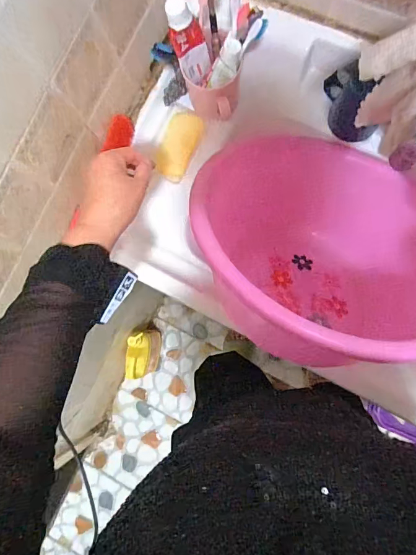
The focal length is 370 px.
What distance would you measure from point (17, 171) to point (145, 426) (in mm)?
1127

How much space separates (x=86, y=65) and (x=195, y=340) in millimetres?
1002

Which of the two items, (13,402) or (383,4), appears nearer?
(13,402)

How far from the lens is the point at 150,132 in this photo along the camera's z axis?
0.618m

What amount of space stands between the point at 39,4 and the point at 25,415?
1.291 ft

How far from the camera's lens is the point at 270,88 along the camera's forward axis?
609 millimetres

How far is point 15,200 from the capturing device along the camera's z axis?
1.549ft

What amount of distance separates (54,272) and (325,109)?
0.502 meters

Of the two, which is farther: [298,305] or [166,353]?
[166,353]

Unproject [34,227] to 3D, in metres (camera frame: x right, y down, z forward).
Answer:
(-0.245, -0.071, 0.530)

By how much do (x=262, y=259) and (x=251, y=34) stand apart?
31.8 cm

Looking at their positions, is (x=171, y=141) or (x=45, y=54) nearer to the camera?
(x=45, y=54)

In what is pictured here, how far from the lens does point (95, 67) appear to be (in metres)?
0.497

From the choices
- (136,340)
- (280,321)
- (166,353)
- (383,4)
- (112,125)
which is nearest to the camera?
(280,321)

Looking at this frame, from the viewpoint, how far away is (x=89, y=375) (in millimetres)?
1080

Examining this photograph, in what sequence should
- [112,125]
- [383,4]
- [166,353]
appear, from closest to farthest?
[383,4]
[112,125]
[166,353]

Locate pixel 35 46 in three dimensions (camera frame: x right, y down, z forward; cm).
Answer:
(-18.2, -24.4, 39.6)

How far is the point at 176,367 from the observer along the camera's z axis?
1.348m

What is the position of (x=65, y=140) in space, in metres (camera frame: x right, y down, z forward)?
(-0.194, -0.185, 0.508)

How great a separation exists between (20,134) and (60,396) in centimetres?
29.9

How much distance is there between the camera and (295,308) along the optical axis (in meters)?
0.582

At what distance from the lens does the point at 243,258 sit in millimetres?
610

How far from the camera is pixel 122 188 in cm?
39.3
